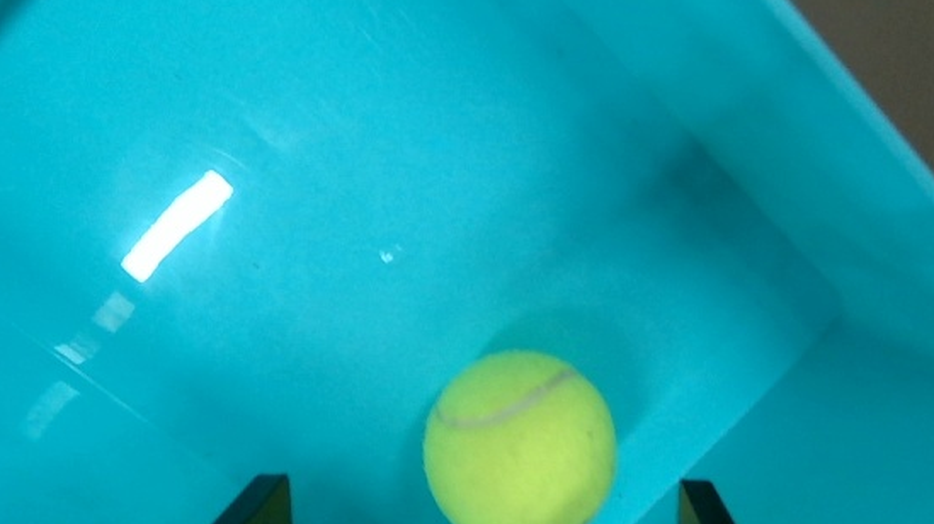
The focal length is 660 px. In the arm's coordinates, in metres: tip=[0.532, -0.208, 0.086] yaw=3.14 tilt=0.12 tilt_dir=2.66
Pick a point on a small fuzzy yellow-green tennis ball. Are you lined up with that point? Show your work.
Small fuzzy yellow-green tennis ball: pixel (519, 443)
Spot straight below the gripper: (480, 394)
Gap right in the image ~ 0.012 m
Gap up in the image ~ -0.013 m
Image right, in the arm's axes = (cos(yaw), sin(yaw)) = (cos(3.14), sin(3.14)) = (-1.000, 0.002)
Image up, in the arm's axes = (-sin(yaw), cos(yaw)) = (-0.002, -1.000)
Move = gap right * image right + gap up * image up = 0.012 * (-1.000, 0.002) + (-0.013) * (-0.002, -1.000) = (-0.012, 0.013) m
Goal = tip + move = (0.532, -0.208) + (-0.012, 0.013) = (0.520, -0.195) m
Length of the move = sqrt((-0.012)**2 + 0.013**2) = 0.018 m
Lined up (within 0.02 m)? 0.018 < 0.02, so yes
